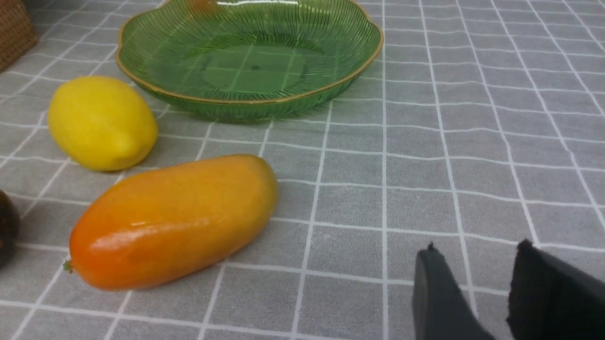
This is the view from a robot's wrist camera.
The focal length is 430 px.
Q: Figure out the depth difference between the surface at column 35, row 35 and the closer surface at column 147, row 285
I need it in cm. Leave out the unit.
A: 23.5
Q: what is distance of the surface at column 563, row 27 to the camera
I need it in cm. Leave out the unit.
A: 51.4
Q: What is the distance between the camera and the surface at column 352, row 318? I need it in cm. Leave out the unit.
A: 23.6
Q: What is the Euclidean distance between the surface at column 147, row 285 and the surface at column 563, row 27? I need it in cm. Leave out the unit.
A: 53.7
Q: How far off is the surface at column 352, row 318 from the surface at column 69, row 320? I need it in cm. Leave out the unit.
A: 15.4
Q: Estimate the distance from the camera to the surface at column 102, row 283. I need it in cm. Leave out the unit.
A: 21.1
